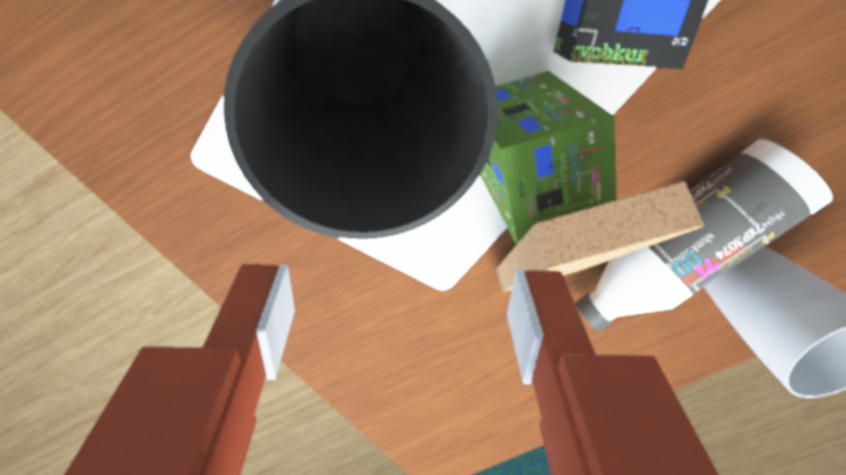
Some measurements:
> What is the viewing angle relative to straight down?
36°
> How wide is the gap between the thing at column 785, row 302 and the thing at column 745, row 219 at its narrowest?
0.9 in
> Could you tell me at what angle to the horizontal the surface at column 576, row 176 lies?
0°
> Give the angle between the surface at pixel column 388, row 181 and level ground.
90°
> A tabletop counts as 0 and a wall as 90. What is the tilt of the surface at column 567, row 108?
90°
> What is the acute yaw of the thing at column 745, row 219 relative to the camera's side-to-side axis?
45°
